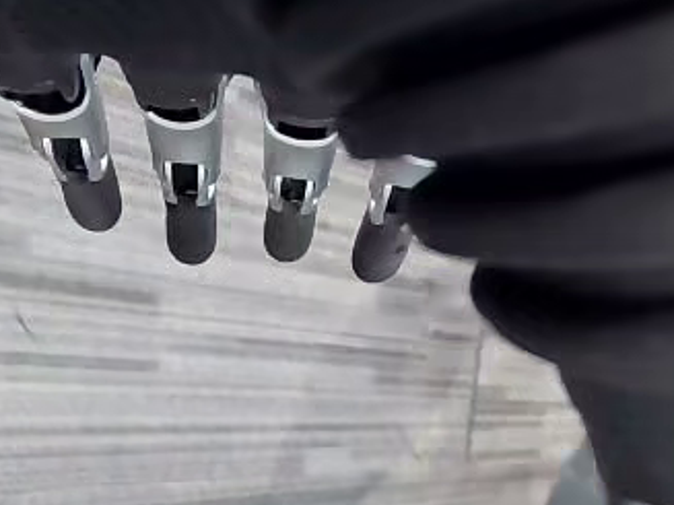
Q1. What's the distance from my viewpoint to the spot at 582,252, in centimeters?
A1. It's roughly 6.0 centimeters from the lens.

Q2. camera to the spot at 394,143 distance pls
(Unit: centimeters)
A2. Approximately 6.7 centimeters.

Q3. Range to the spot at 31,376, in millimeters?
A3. Somewhere near 533 millimeters.

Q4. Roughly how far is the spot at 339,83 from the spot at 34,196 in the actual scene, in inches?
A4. approx 21.7 inches

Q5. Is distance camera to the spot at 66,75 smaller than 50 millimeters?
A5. no

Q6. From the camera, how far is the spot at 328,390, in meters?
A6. 0.742 meters from the camera.

